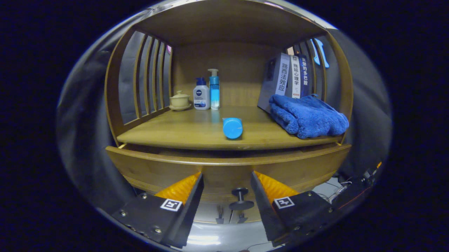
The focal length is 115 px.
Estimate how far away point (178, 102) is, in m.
0.391
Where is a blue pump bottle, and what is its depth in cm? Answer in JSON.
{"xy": [214, 89], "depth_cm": 40.4}
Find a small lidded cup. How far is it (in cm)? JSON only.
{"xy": [180, 100], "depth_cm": 39.0}
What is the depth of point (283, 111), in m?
0.223
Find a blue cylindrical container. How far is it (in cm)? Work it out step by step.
Location: (233, 127)
Endpoints: (222, 128), (242, 128)
Apparent size = 242 - 222 = 20 px
Real size ≈ 3.1 cm
Distance = focal length × real size / apparent size = 115 × 3.1 / 20 = 17.8 cm
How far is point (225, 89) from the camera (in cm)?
47.7
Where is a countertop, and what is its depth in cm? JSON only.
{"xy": [196, 134], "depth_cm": 19.9}
